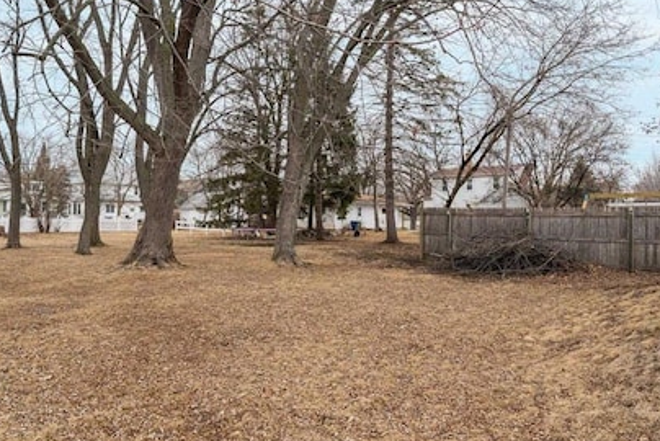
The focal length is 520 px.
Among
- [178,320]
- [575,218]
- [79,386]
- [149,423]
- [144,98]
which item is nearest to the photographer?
[149,423]

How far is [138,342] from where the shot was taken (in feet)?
16.3

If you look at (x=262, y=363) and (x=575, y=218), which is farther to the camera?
(x=575, y=218)

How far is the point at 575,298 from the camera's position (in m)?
7.67

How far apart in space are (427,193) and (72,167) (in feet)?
80.0

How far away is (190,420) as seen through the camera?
10.6ft

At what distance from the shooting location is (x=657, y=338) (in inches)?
170

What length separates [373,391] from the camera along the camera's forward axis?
12.4ft

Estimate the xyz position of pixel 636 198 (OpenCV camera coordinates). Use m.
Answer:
(13.76, -0.99, 23.23)

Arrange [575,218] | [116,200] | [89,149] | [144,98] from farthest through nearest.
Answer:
[116,200] → [89,149] → [575,218] → [144,98]

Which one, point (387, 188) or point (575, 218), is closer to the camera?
point (575, 218)

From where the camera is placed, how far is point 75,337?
16.7 feet

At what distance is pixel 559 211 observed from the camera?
11470 millimetres

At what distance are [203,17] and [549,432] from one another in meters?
7.90

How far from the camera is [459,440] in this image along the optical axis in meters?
3.01

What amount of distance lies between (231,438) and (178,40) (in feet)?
24.2

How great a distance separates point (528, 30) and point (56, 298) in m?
7.39

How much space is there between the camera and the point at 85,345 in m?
4.83

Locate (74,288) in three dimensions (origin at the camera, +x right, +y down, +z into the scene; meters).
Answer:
(-3.96, 1.05, 8.03)

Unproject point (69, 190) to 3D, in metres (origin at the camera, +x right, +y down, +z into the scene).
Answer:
(-18.09, -2.09, 36.00)

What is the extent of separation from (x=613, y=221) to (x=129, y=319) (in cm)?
967

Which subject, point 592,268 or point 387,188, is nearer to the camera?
point 592,268

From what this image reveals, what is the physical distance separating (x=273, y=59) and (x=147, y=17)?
1.86 meters
